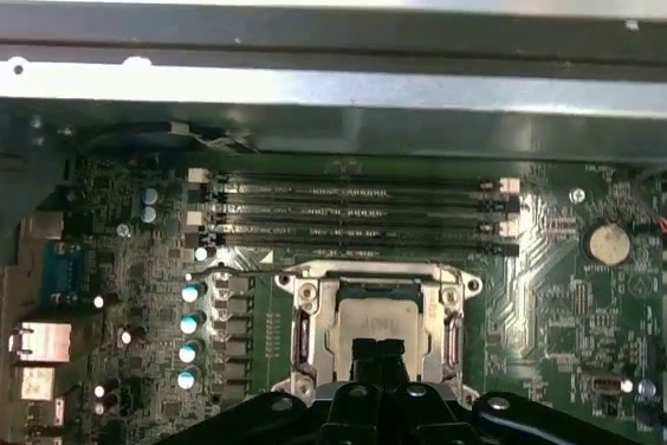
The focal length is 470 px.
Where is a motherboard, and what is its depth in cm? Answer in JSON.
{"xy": [205, 265], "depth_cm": 23.4}
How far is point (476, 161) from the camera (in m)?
0.233
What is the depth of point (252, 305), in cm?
23.2
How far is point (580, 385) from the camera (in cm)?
23.0
